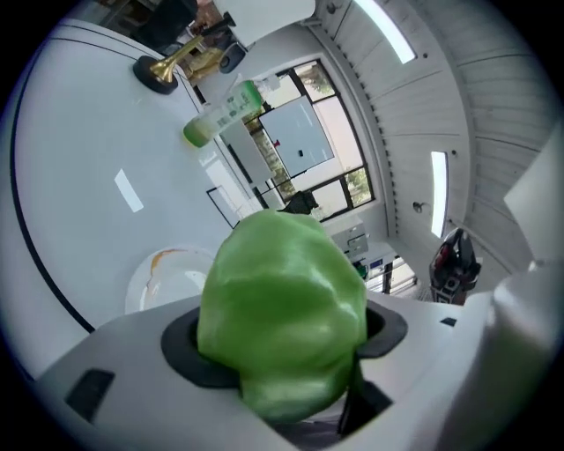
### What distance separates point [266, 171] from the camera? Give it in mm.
Maybe 597 millimeters.

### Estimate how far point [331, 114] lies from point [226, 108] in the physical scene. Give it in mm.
The distance is about 3170 millimeters.

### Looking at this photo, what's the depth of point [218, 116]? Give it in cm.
19.7 centimeters or so.

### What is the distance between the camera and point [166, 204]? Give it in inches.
Point [166, 204] sits about 5.7 inches away.

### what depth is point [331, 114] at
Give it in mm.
It's about 2251 millimeters away.

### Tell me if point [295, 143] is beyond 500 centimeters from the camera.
no

